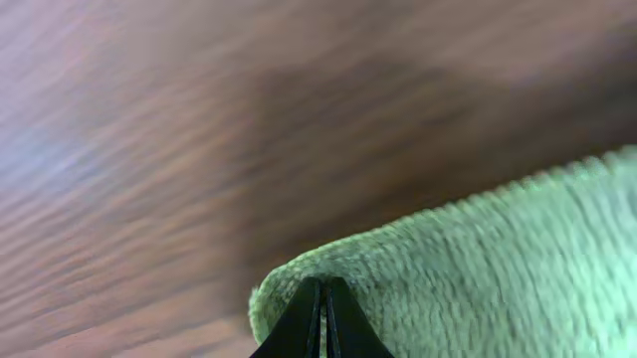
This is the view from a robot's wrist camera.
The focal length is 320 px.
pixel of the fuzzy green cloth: x=478, y=268
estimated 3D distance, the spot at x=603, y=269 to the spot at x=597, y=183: 2 cm
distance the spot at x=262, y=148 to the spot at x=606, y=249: 10 cm
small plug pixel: Not visible
